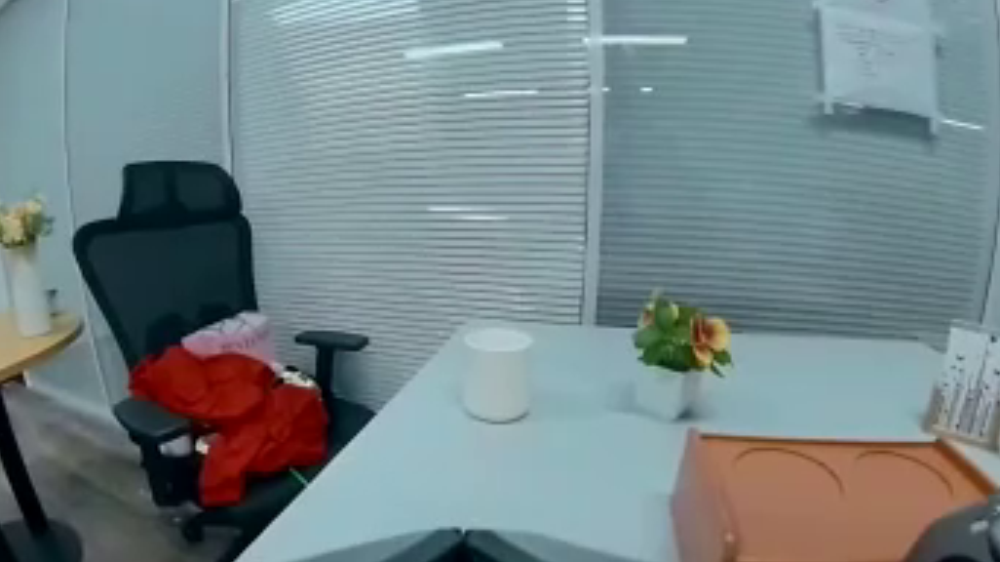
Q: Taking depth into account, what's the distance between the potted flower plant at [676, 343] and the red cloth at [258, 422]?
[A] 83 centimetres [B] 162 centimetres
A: [A]
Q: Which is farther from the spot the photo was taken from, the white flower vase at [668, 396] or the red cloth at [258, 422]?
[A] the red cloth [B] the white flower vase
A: [A]
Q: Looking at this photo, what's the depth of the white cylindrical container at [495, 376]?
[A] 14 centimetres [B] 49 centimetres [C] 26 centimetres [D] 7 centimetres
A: [B]
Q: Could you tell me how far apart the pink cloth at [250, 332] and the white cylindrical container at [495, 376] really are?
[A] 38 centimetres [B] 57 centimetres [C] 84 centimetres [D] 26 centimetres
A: [C]
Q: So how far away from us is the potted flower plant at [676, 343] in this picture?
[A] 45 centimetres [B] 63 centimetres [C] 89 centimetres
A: [A]
